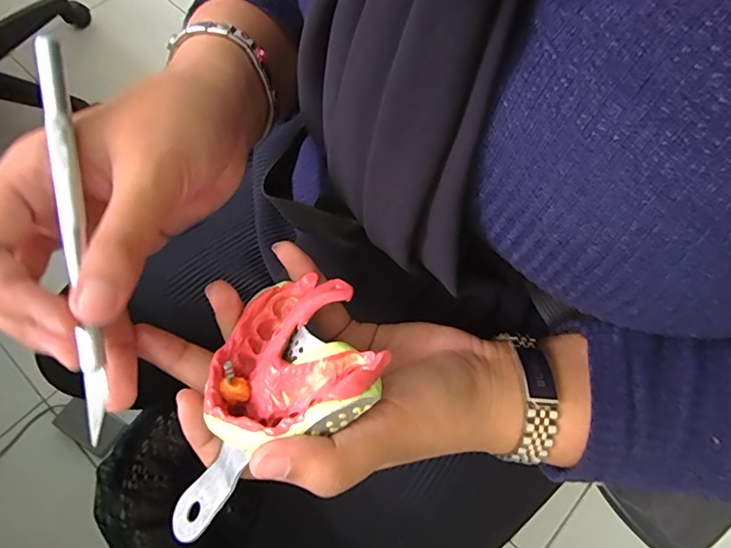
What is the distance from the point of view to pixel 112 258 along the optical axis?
163 millimetres

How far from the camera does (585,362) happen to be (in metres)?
0.217

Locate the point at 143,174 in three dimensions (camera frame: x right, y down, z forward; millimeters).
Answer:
(-79, -35, 171)

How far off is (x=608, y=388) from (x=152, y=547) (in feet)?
1.962

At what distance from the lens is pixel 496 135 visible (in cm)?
16.1

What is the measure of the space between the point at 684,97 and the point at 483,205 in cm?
7.1

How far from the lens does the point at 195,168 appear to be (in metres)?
0.184

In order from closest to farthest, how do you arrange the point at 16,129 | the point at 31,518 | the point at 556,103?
1. the point at 556,103
2. the point at 31,518
3. the point at 16,129

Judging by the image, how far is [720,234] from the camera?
132 mm

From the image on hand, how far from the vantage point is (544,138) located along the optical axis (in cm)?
15.3

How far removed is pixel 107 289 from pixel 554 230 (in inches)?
5.93

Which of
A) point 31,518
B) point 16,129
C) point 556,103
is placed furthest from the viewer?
point 16,129

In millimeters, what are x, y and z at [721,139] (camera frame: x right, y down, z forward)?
(91, -34, 123)

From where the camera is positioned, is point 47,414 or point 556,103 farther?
point 47,414

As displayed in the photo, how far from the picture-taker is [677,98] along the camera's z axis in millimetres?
128

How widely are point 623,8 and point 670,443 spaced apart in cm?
16.7

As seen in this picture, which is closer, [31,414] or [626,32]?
[626,32]

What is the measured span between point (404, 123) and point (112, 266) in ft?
0.360

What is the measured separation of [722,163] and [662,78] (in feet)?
0.089

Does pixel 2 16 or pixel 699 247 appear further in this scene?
pixel 2 16

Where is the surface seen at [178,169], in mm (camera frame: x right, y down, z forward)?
(-69, -38, 178)

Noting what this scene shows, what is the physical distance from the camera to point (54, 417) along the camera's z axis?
83.2 centimetres

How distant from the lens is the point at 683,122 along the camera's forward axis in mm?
128
